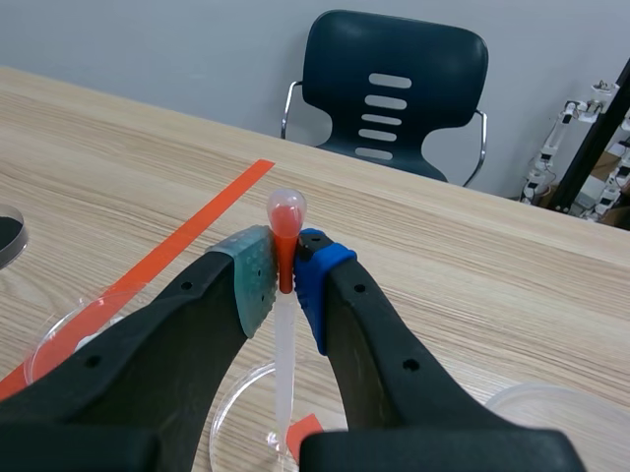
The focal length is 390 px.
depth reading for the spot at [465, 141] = 1.167 m
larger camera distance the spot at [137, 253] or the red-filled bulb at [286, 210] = The spot at [137, 253]
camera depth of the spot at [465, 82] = 0.923 m
